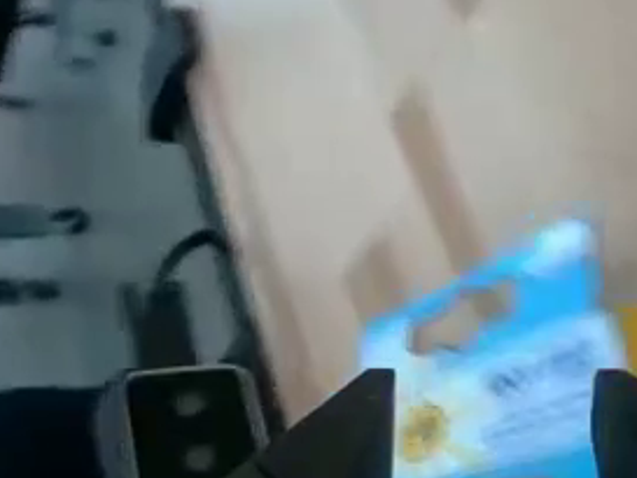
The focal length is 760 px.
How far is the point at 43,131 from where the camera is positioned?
3.71 m

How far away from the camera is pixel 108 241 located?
9.589ft

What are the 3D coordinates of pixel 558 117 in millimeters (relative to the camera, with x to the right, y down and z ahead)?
(52, -26, 159)

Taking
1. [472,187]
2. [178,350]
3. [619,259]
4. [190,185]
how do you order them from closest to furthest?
[619,259], [472,187], [178,350], [190,185]

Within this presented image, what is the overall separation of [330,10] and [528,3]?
0.09 metres

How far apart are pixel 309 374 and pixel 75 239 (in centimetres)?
312.9

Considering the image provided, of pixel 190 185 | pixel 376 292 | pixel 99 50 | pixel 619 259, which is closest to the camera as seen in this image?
pixel 619 259

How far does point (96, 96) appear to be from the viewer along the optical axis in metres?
3.15

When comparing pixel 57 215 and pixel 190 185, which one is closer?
pixel 190 185

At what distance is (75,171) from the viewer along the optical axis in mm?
3289

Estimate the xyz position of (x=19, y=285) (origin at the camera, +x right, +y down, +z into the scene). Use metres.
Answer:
(-1.251, 0.203, 3.408)

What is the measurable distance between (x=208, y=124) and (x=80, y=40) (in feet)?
10.69

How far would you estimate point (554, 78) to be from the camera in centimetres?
16.1

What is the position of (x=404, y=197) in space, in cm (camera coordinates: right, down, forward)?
(2.4, -1.1, 20.4)

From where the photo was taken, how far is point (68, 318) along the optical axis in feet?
10.38

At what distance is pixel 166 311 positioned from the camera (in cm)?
27.9

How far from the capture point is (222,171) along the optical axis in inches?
11.88

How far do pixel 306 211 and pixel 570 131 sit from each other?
0.357 ft

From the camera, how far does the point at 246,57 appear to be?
28.8cm

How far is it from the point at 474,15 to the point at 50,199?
3.59 metres

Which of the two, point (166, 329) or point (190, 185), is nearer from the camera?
point (166, 329)

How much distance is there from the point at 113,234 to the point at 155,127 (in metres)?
2.62

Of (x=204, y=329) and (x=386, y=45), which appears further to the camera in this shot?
(x=204, y=329)
